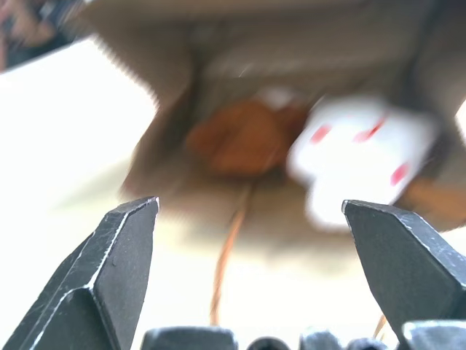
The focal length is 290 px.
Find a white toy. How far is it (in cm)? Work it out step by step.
Pixel: (361, 147)
Edges: (303, 132), (404, 187)
Size in pixels = √((404 - 303)² + (187 - 132)²) = 115 px
True size ≈ 6.3 cm
Depth = focal length · true size / size in pixels = 290 · 6.3 / 115 = 15.9 cm
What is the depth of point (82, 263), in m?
0.061
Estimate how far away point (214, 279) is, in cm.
15.1
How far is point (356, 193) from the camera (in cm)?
15.2
